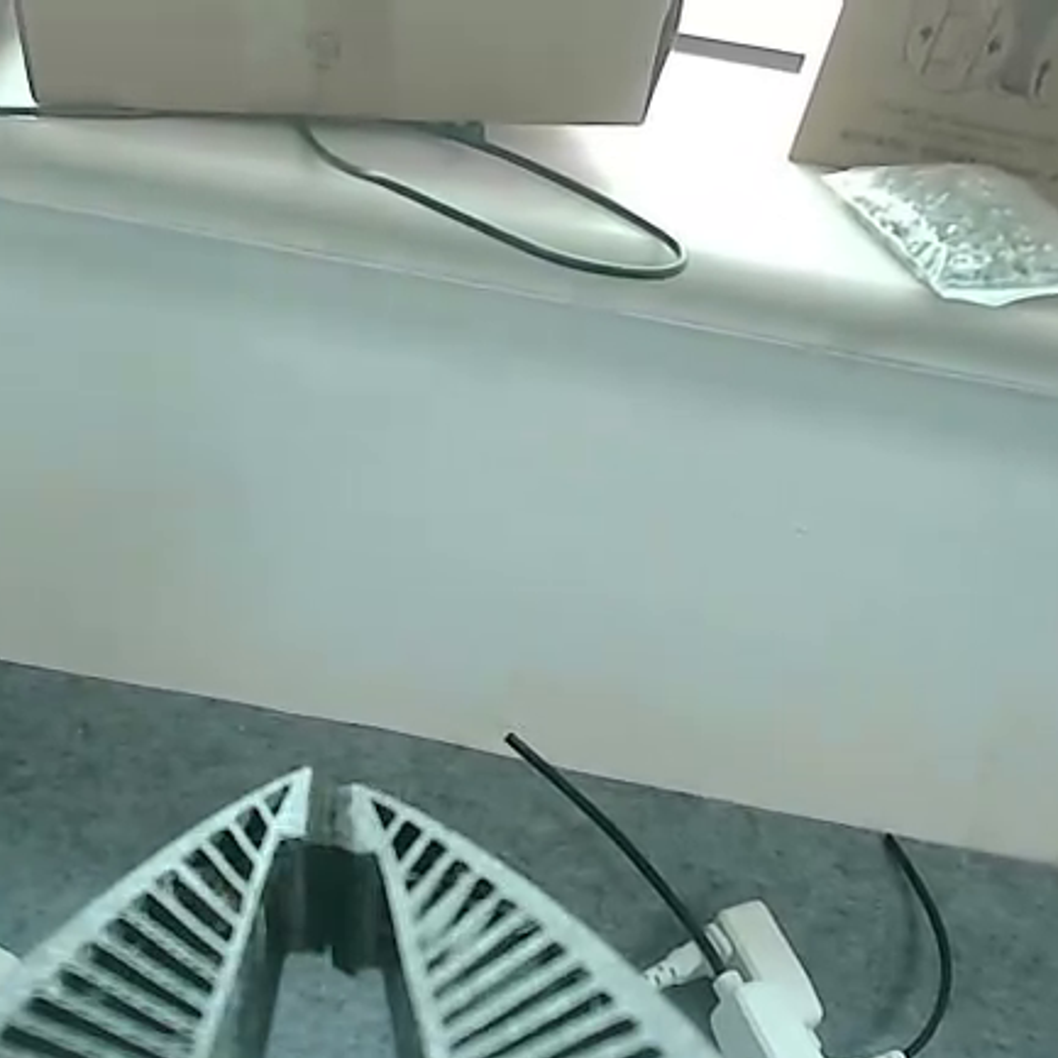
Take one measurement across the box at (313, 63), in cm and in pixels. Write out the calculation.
True size ≈ 17.9 cm
Edge pixels: (28, 63), (660, 63)
Size in the image = 660 − 28 = 632 px
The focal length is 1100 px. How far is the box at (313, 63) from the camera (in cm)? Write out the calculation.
Depth = focal length × true size / size in the image = 1100 × 17.9 / 632 = 31.2 cm
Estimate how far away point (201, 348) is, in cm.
38.5
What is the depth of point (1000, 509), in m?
0.378
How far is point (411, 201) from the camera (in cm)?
30.7
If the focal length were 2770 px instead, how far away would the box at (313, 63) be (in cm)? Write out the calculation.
Depth = focal length × true size / size in the image = 2770 × 17.9 / 632 = 78.5 cm
